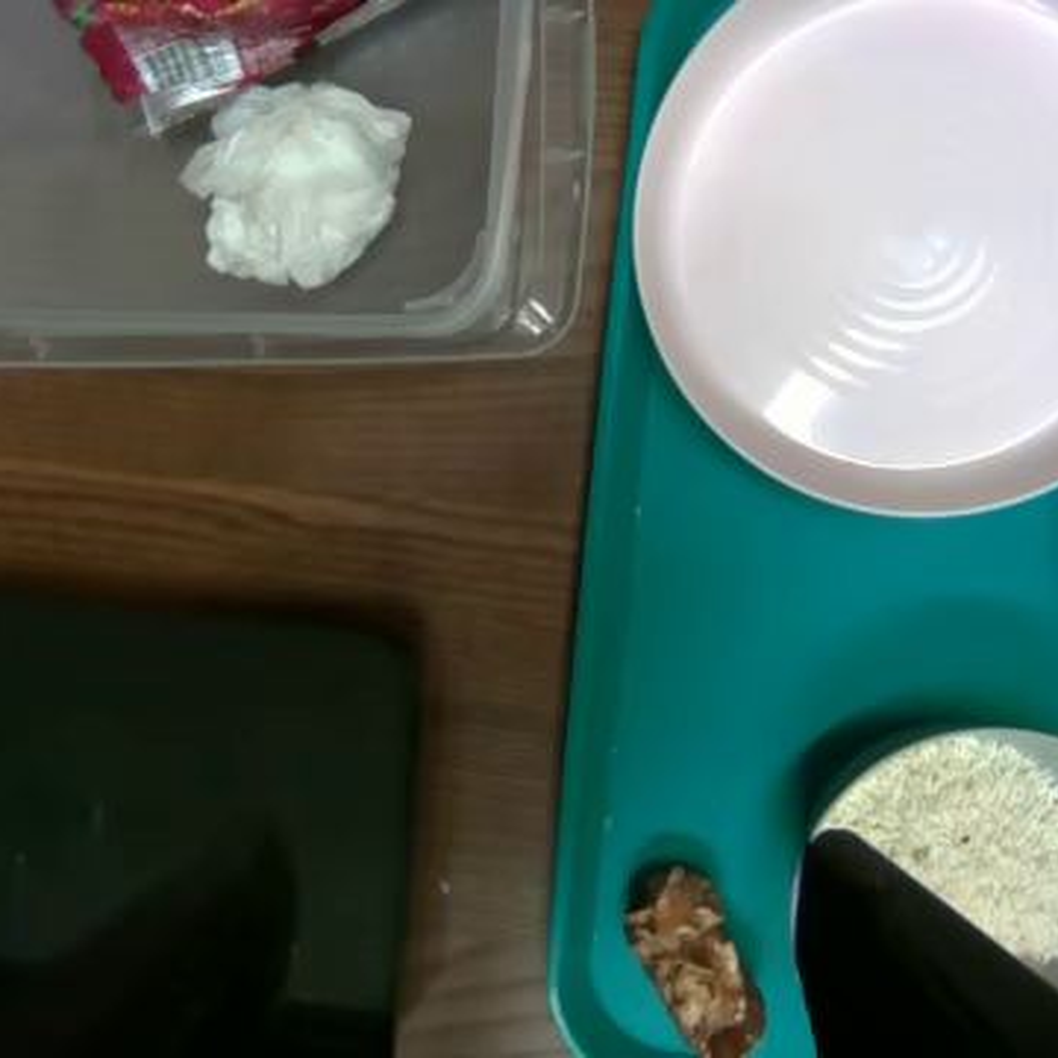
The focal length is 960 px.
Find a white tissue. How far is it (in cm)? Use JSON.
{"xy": [304, 177], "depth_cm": 30.3}
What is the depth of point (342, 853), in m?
0.362
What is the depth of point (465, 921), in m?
0.361
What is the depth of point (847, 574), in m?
0.334
